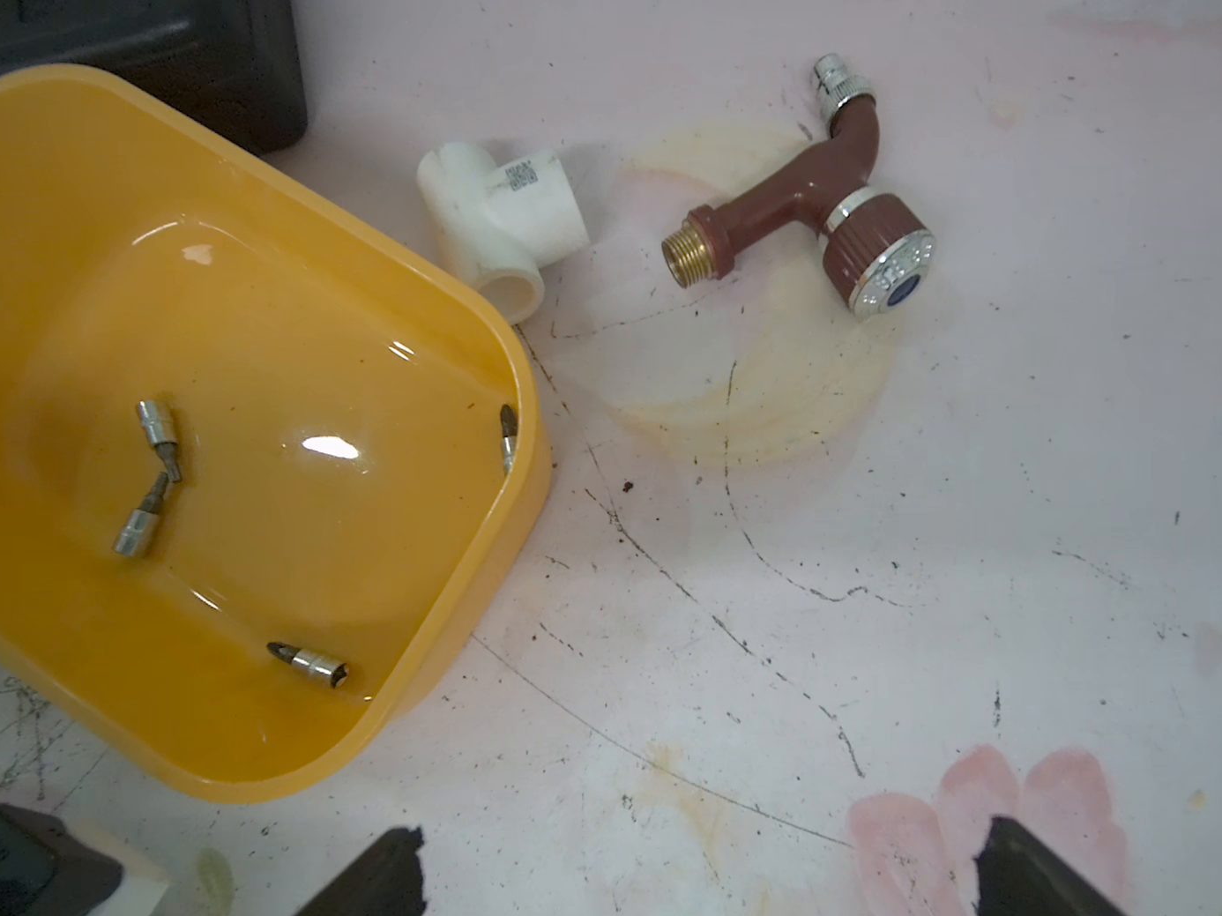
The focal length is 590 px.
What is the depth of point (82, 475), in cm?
25.1
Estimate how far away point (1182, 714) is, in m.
0.23
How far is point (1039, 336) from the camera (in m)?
0.25
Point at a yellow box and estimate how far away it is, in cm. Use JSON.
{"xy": [93, 266], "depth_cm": 25.6}
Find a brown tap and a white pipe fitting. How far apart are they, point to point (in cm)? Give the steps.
Brown tap: at (875, 236), depth ≈ 22.2 cm
White pipe fitting: at (504, 211), depth ≈ 22.8 cm
Difference across the image ≈ 14.1 cm
Depth difference = 22.8 - 22.2 = 0.6 cm
Total distance = √(difference across the image² + depth difference²) = √(14.1² + 0.6²) = 14.1 cm
